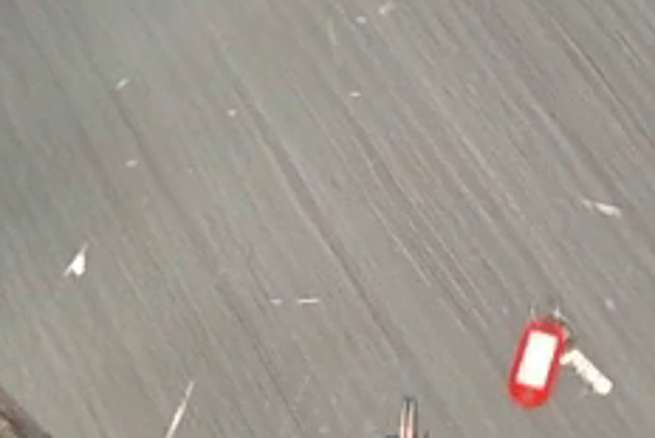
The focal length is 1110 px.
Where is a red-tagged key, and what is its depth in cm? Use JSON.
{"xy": [543, 337], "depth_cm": 59.2}
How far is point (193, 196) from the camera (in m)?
0.628
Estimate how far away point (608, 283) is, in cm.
61.1
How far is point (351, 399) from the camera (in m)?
0.578
